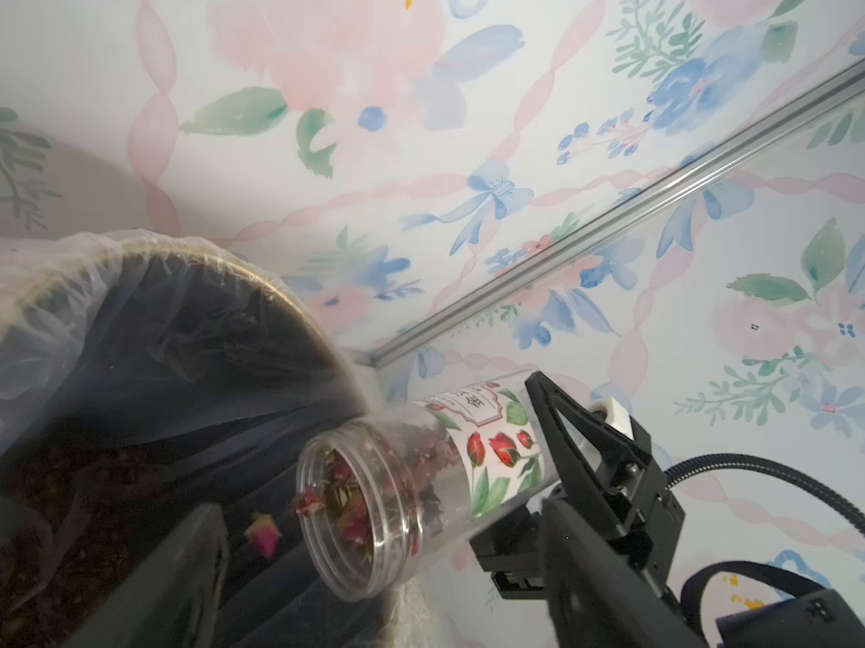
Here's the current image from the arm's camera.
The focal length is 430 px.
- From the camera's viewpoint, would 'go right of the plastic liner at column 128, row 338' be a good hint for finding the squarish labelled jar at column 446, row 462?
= yes
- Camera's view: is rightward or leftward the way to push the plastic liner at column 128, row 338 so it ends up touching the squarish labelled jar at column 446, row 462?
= rightward
